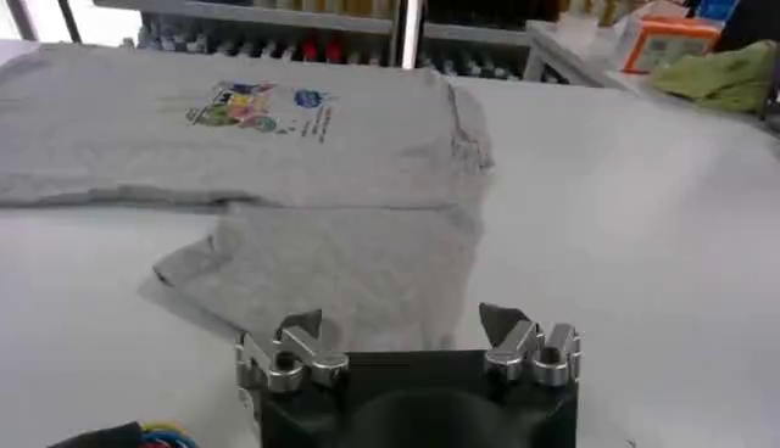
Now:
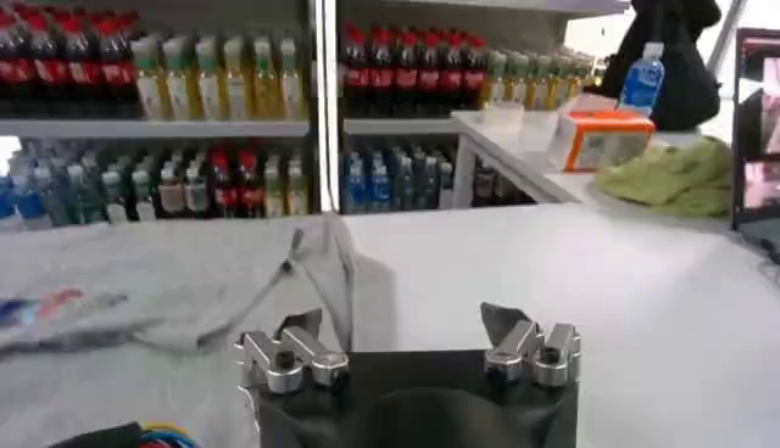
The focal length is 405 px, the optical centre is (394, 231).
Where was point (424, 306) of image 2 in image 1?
[494, 123]
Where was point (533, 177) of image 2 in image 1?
[594, 75]
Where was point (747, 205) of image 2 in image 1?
[778, 99]
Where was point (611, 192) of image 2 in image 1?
[661, 87]
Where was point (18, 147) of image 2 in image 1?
[141, 24]
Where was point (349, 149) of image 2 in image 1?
[424, 55]
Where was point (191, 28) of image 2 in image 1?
out of view
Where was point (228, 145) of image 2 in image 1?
[315, 40]
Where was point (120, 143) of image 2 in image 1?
[223, 28]
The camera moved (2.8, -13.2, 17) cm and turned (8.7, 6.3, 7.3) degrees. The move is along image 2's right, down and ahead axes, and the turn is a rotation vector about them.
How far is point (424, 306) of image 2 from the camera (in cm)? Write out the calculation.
Match in image 1: (494, 123)
Lens distortion: small
Corrected for the turn = (494, 123) rotated by (-8.7, -6.3, -7.3) degrees = (436, 180)
Shift in y = 180 - 306 = -126 px
Pixels from centre = 180 - 231 = -51 px
Depth = (focal length × move down - pixels from centre × move ahead) / shift = (405 × (-13.2) - (-51) × 17) / (-126) = (-5346 - (-867)) / (-126) = -4479 / (-126) = 35.5 cm
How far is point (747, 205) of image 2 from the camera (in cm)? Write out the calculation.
Match in image 1: (778, 99)
Lens distortion: small
Corrected for the turn = (778, 99) rotated by (-8.7, -6.3, -7.3) degrees = (675, 134)
Shift in x = 675 - 747 = -72 px
Pixels from centre = 675 - 394 = 281 px
Depth = (focal length × move right - pixels from centre × move ahead) / shift = (405 × 2.8 - 281 × 17) / (-72) = (1134 - 4777) / (-72) = -3643 / (-72) = 50.6 cm
